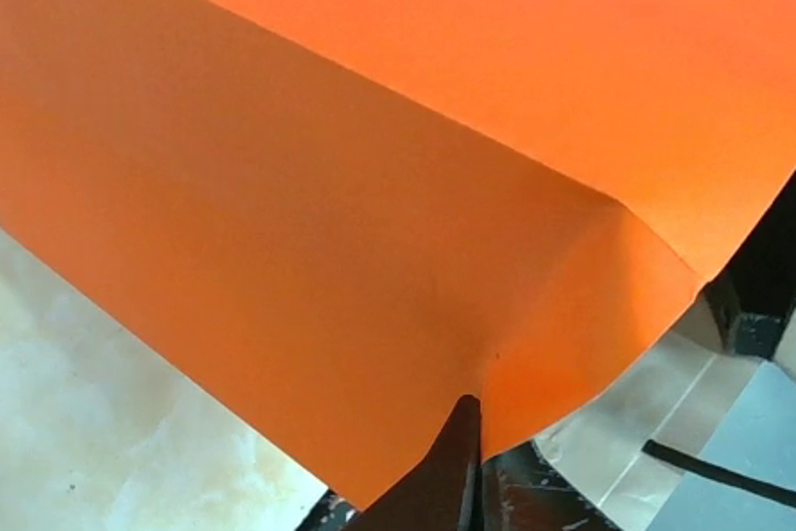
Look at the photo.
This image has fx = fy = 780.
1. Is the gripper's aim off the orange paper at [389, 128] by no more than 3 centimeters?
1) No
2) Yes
1) No
